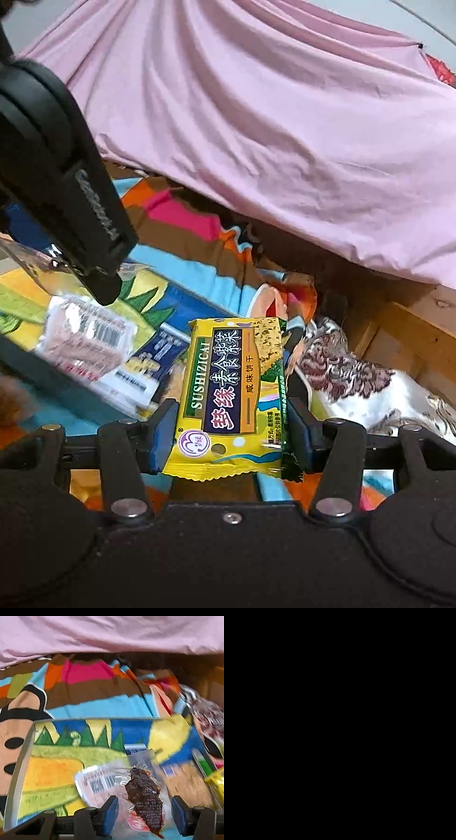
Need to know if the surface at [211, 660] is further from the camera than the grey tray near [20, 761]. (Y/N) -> Y
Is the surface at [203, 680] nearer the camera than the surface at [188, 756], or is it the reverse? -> The surface at [188, 756] is nearer the lens.
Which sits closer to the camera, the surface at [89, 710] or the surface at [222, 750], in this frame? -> The surface at [222, 750], I think.
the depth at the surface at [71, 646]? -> 0.52 m.
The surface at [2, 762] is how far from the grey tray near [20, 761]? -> Best guess: 0.06 m.
